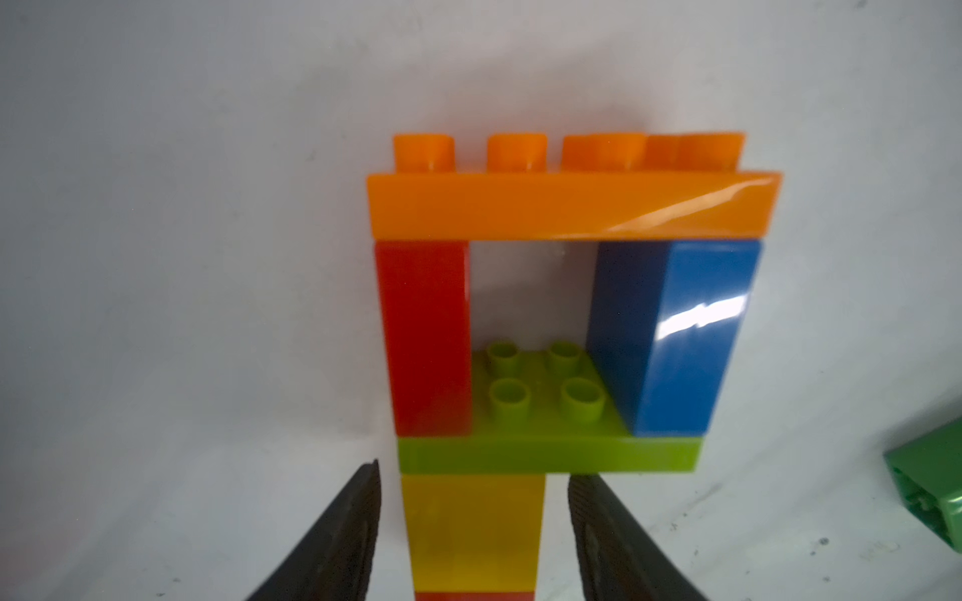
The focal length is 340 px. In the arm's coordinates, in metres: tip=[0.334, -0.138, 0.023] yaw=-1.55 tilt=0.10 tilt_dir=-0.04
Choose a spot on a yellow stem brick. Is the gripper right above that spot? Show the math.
Yellow stem brick: at (470, 525)
Where the gripper would land: (477, 483)
Gap right in the image ≈ -0.002 m
Gap up in the image ≈ 0.007 m, after correcting for the viewing angle (in raw pixels, the point is below the landing spot)
Image right, in the arm's axes = (cos(yaw), sin(yaw)) = (cos(-1.55), sin(-1.55)) = (0.021, -1.000)
Image up, in the arm's axes = (-sin(yaw), cos(yaw)) = (1.000, 0.021)
Move = gap right · image right + gap up · image up = -0.002 · (0.021, -1.000) + 0.007 · (1.000, 0.021) = (0.007, 0.002) m
Goal = tip + move = (0.334, -0.138) + (0.007, 0.002) = (0.341, -0.136) m
Distance to move = √(0.007² + 0.002²) = 0.007 m
Lined up (within 0.02 m)? 0.007 < 0.02, so yes
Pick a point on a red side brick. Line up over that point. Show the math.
Red side brick: at (425, 337)
Where the gripper would land: (477, 483)
Gap right in the image ≈ -0.009 m
Gap up in the image ≈ 0.053 m
Image right, in the arm's axes = (cos(yaw), sin(yaw)) = (cos(-1.55), sin(-1.55)) = (0.021, -1.000)
Image up, in the arm's axes = (-sin(yaw), cos(yaw)) = (1.000, 0.021)
Move = gap right · image right + gap up · image up = -0.009 · (0.021, -1.000) + 0.053 · (1.000, 0.021) = (0.053, 0.010) m
Goal = tip + move = (0.334, -0.138) + (0.053, 0.010) = (0.387, -0.128) m
Distance to move = √(0.053² + 0.010²) = 0.054 m
Lined up already (within 0.02 m)? 0.054 ≥ 0.02, so no
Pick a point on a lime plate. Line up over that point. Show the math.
Lime plate: at (546, 455)
Where the gripper would land: (477, 483)
Gap right in the image ≈ 0.015 m
Gap up in the image ≈ 0.028 m
Image right, in the arm's axes = (cos(yaw), sin(yaw)) = (cos(-1.55), sin(-1.55)) = (0.021, -1.000)
Image up, in the arm's axes = (-sin(yaw), cos(yaw)) = (1.000, 0.021)
Move = gap right · image right + gap up · image up = 0.015 · (0.021, -1.000) + 0.028 · (1.000, 0.021) = (0.028, -0.014) m
Goal = tip + move = (0.334, -0.138) + (0.028, -0.014) = (0.362, -0.152) m
Distance to move = √(0.028² + (-0.014)²) = 0.031 m
Lined up already (within 0.02 m)? 0.031 ≥ 0.02, so no
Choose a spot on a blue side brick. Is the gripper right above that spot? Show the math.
Blue side brick: at (687, 337)
Where the gripper would land: (477, 483)
Gap right in the image ≈ 0.038 m
Gap up in the image ≈ 0.052 m
Image right, in the arm's axes = (cos(yaw), sin(yaw)) = (cos(-1.55), sin(-1.55)) = (0.021, -1.000)
Image up, in the arm's axes = (-sin(yaw), cos(yaw)) = (1.000, 0.021)
Move = gap right · image right + gap up · image up = 0.038 · (0.021, -1.000) + 0.052 · (1.000, 0.021) = (0.053, -0.037) m
Goal = tip + move = (0.334, -0.138) + (0.053, -0.037) = (0.387, -0.175) m
Distance to move = √(0.053² + (-0.037)²) = 0.065 m
Lined up (within 0.02 m)? 0.065 ≥ 0.02, so no
